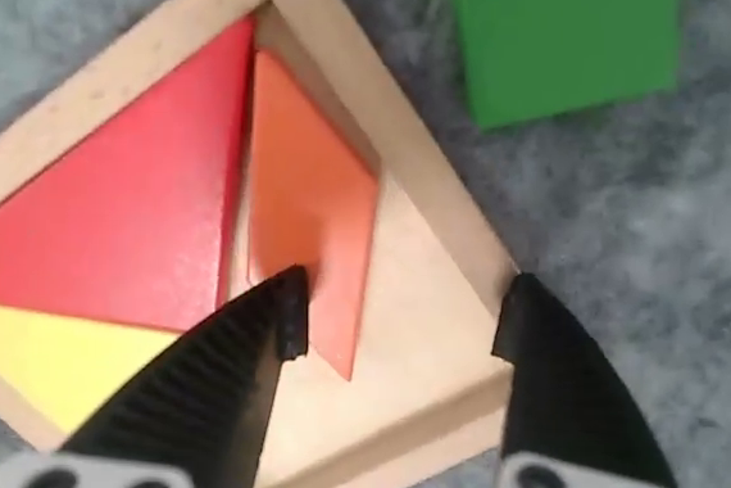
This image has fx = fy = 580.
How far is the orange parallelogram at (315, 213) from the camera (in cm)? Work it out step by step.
True size ≈ 2.6 cm
Edge pixels: (250, 210), (375, 216)
Apparent size = √((375 − 250)² + (216 − 210)²) = 125 px
Depth = focal length × true size ÷ apparent size = 580 × 2.6 ÷ 125 = 12.1 cm
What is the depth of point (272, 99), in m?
0.110
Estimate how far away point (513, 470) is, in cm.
7.6
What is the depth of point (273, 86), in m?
0.109
